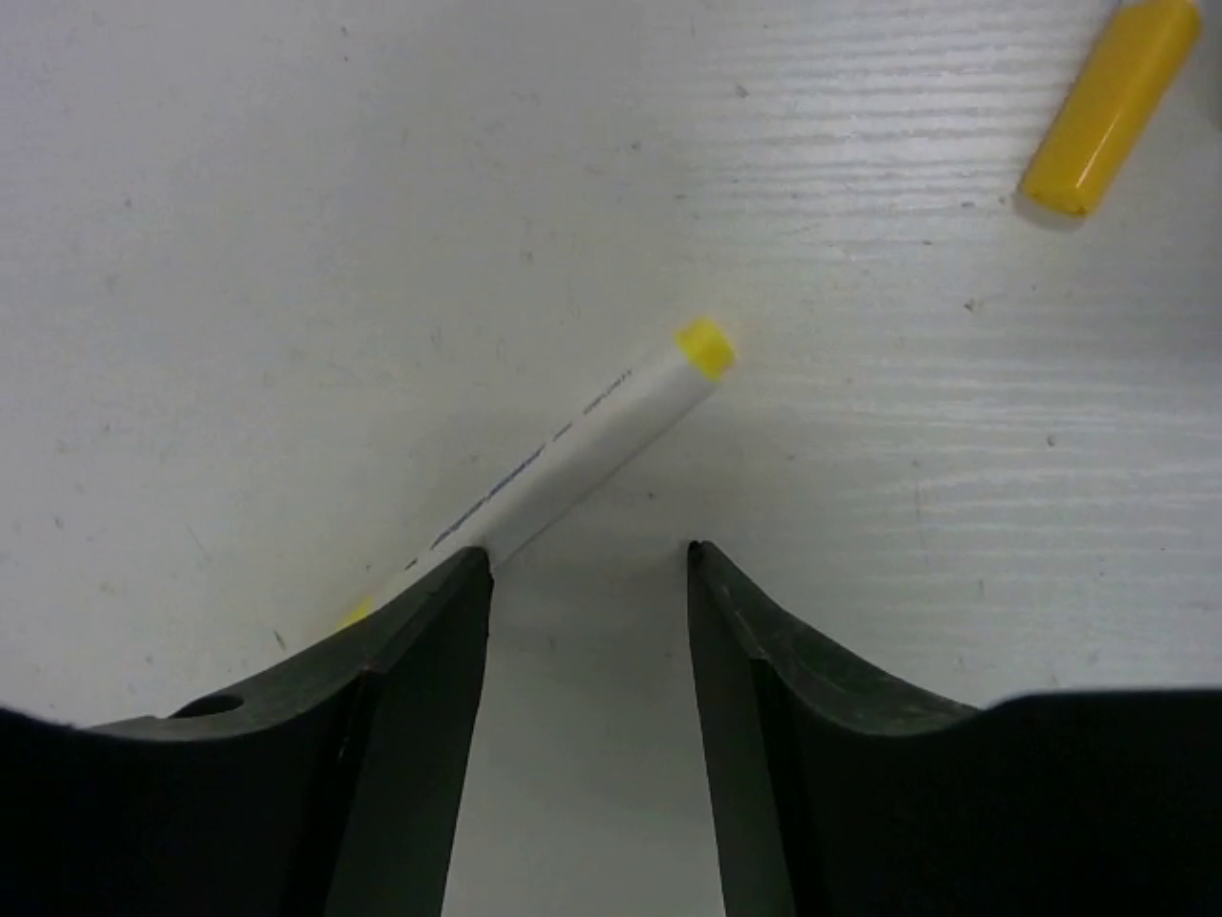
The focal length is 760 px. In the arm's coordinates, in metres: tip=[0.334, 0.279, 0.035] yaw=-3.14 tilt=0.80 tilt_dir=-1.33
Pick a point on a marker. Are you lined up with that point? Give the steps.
Marker: at (642, 402)
Where the gripper would land, going straight down: (596, 554)
Offset right in the image ≈ 0.010 m
Offset up in the image ≈ 0.031 m
Image right, in the arm's axes = (cos(yaw), sin(yaw)) = (cos(-3.14), sin(-3.14)) = (-1.000, -0.002)
Image up, in the arm's axes = (-sin(yaw), cos(yaw)) = (0.002, -1.000)
Move = offset right × image right + offset up × image up = 0.010 × (-1.000, -0.002) + 0.031 × (0.002, -1.000) = (-0.010, -0.031) m
New position = tip + move = (0.334, 0.279) + (-0.010, -0.031) = (0.324, 0.248) m
Length of the move = √((-0.010)² + (-0.031)²) = 0.033 m
Lined up (within 0.02 m)? 0.033 ≥ 0.02, so no
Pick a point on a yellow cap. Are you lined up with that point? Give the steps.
Yellow cap: at (1142, 46)
Where the gripper would land, going straight down: (596, 554)
Offset right in the image ≈ 0.091 m
Offset up in the image ≈ 0.086 m
Image right, in the arm's axes = (cos(yaw), sin(yaw)) = (cos(-3.14), sin(-3.14)) = (-1.000, -0.002)
Image up, in the arm's axes = (-sin(yaw), cos(yaw)) = (0.002, -1.000)
Move = offset right × image right + offset up × image up = 0.091 × (-1.000, -0.002) + 0.086 × (0.002, -1.000) = (-0.091, -0.086) m
New position = tip + move = (0.334, 0.279) + (-0.091, -0.086) = (0.243, 0.193) m
Length of the move = √((-0.091)² + (-0.086)²) = 0.125 m
Lined up (within 0.02 m)? 0.125 ≥ 0.02, so no
